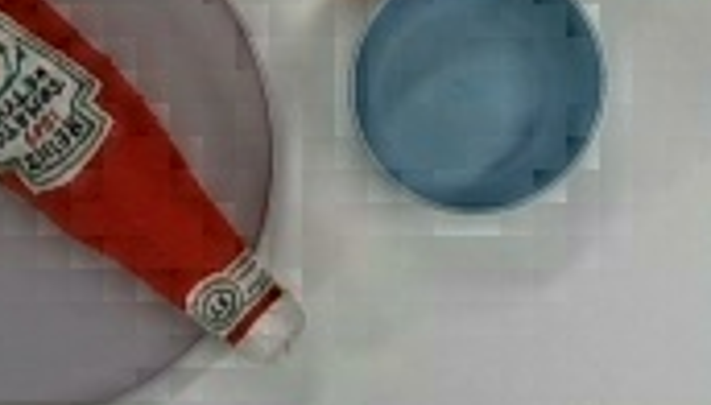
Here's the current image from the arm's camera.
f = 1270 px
[INFO] the ketchup located at x=80, y=159 depth: 527mm
[INFO] pixel of the blue bowl: x=481, y=80
